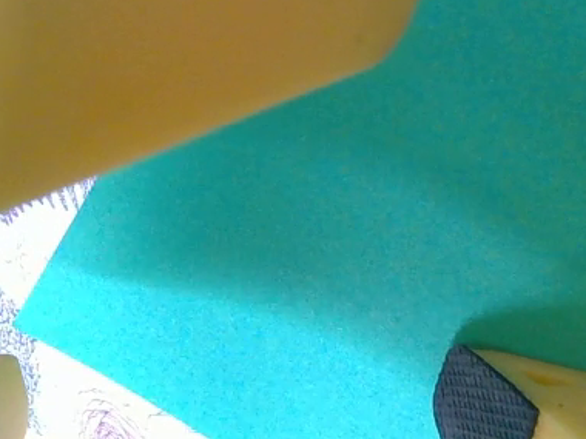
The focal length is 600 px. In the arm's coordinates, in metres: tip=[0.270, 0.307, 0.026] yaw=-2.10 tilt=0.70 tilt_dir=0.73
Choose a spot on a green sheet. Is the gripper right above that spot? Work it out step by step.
Green sheet: pixel (511, 188)
Where the gripper would land: (312, 323)
Error right in the image ≈ 0.032 m
Error up in the image ≈ 0.031 m
Image right, in the arm's axes = (cos(yaw), sin(yaw)) = (cos(-2.10), sin(-2.10)) = (-0.505, -0.863)
Image up, in the arm's axes = (-sin(yaw), cos(yaw)) = (0.863, -0.505)
Move = error right * image right + error up * image up = 0.032 * (-0.505, -0.863) + 0.031 * (0.863, -0.505) = (0.011, -0.043) m
Goal = tip + move = (0.270, 0.307) + (0.011, -0.043) = (0.281, 0.264) m
Distance to move = sqrt(0.011^2 + (-0.043)^2) = 0.044 m
Lined up (within 0.02 m)? 0.044 >= 0.02, so no
